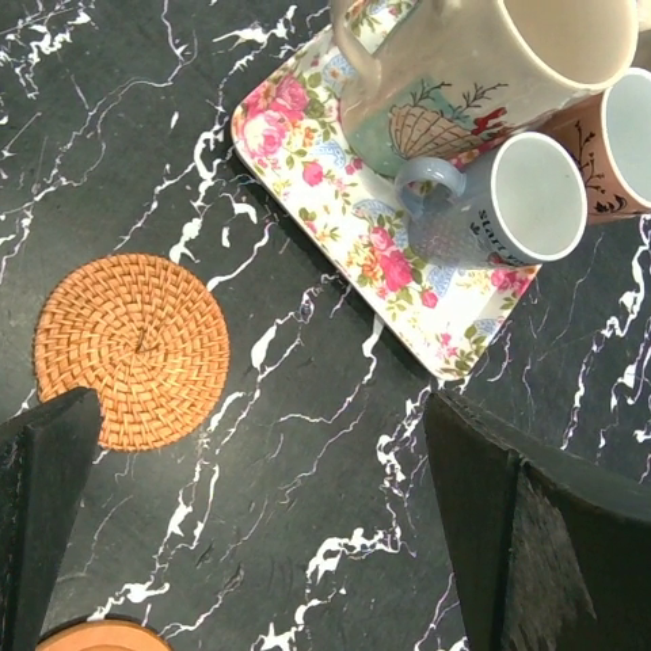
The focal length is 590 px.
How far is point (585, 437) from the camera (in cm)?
43.7
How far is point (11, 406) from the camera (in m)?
0.271
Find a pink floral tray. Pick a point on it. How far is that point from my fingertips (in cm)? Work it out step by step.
Where the fingertips would meet: at (257, 401), depth ≈ 14.9 cm
Pink floral tray: at (445, 305), depth ≈ 38.6 cm
Forward = object depth - fingertip depth = 38.6 - 14.9 = 23.7 cm
Right of the fingertips ≈ 11.1 cm
Down from the fingertips ≈ -3.4 cm
Total distance = √(forward² + right² + down²) = √(23.7² + 11.1² + (-3.4)²) = 26.4 cm
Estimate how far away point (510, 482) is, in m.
0.094
